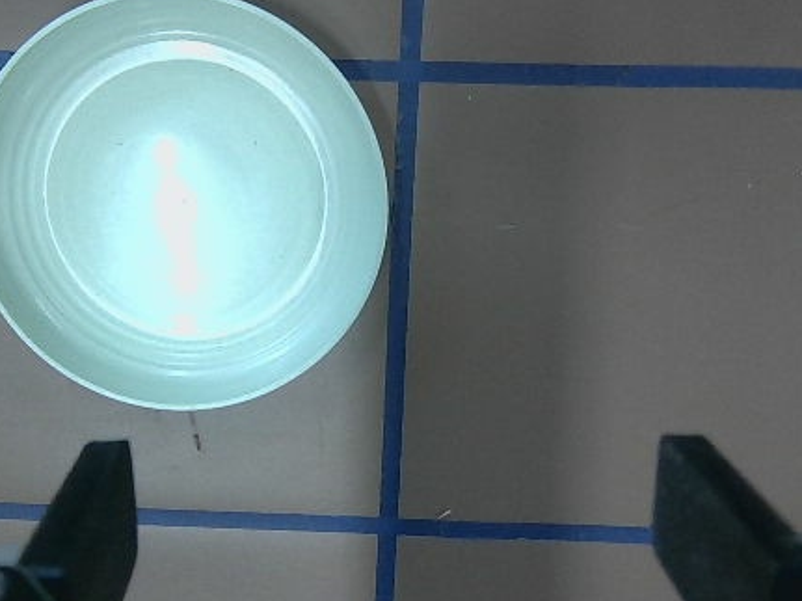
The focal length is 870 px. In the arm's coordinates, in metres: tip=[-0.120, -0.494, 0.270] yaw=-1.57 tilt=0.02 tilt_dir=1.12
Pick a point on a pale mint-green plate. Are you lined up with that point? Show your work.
Pale mint-green plate: at (177, 196)
Where the gripper would land: (379, 226)
Offset right in the image ≈ -0.097 m
Offset up in the image ≈ 0.012 m
Image right, in the arm's axes = (cos(yaw), sin(yaw)) = (cos(-1.57), sin(-1.57)) = (0.001, -1.000)
Image up, in the arm's axes = (-sin(yaw), cos(yaw)) = (1.000, 0.001)
Move = offset right * image right + offset up * image up = -0.097 * (0.001, -1.000) + 0.012 * (1.000, 0.001) = (0.012, 0.097) m
New position = tip + move = (-0.120, -0.494) + (0.012, 0.097) = (-0.108, -0.397) m
Length of the move = sqrt(0.012^2 + 0.097^2) = 0.098 m
Lined up (within 0.02 m)? 0.098 >= 0.02, so no
